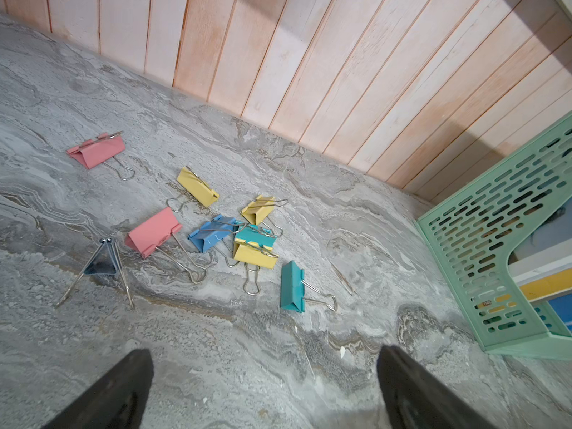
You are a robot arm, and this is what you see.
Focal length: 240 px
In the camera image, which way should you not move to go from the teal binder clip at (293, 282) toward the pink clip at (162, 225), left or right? right
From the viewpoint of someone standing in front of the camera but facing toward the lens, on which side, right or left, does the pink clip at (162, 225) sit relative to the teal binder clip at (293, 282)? right
